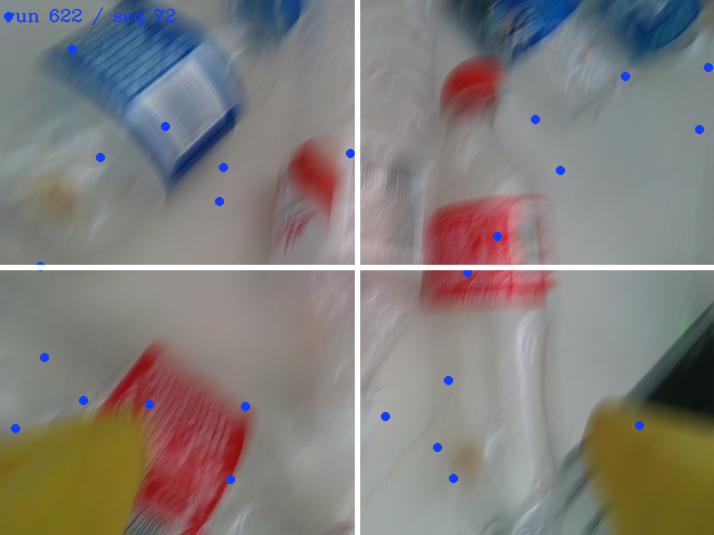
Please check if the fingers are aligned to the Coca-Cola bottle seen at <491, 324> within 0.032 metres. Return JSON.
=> {"estimate": false}
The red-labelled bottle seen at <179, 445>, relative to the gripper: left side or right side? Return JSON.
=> {"estimate": "left"}
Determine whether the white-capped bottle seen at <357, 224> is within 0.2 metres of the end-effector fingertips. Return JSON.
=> {"estimate": true}
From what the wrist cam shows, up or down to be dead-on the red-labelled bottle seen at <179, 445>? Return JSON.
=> {"estimate": "down"}
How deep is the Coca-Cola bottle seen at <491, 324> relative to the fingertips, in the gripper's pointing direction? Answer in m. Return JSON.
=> {"estimate_m": 0.104}
